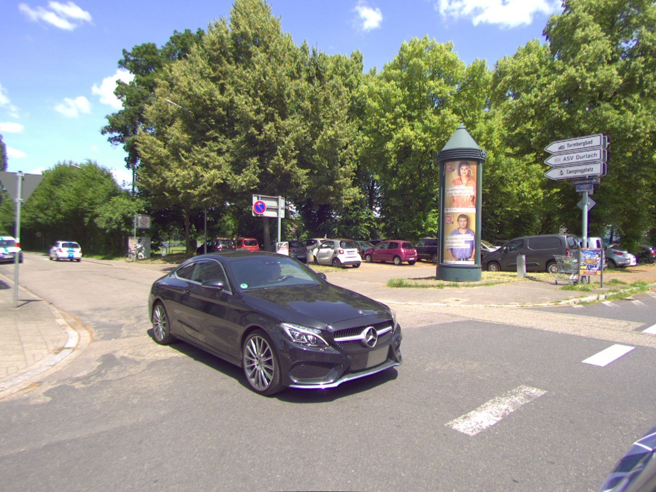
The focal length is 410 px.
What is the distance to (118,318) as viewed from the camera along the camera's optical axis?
830 centimetres

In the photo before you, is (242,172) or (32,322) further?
(242,172)

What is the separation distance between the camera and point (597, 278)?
52.3 feet

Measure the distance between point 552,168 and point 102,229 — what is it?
37565 mm

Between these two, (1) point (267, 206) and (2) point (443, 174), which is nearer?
(2) point (443, 174)

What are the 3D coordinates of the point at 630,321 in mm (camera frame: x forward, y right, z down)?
(8225, 6008, 1437)

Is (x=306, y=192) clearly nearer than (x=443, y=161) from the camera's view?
No

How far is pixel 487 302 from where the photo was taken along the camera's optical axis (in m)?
10.8

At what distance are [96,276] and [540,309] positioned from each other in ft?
50.9

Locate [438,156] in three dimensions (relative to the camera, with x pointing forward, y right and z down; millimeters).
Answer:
(14542, 3906, -3058)

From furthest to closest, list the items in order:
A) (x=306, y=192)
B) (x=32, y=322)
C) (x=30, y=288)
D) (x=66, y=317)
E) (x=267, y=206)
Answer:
(x=306, y=192)
(x=267, y=206)
(x=30, y=288)
(x=66, y=317)
(x=32, y=322)

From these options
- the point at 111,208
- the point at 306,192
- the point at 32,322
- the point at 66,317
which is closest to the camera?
the point at 32,322

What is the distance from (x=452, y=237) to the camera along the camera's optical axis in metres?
14.0

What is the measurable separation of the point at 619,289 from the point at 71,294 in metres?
16.1

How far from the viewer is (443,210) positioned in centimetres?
1431

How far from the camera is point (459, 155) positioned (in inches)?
543

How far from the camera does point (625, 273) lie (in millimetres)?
18340

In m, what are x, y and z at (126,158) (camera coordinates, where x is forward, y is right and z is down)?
(33.60, -16.83, -7.05)

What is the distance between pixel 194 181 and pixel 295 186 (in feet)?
16.7

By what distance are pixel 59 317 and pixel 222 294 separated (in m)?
5.42

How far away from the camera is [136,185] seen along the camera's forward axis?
106ft

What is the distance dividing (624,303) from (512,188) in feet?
104

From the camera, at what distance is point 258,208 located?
18545 millimetres
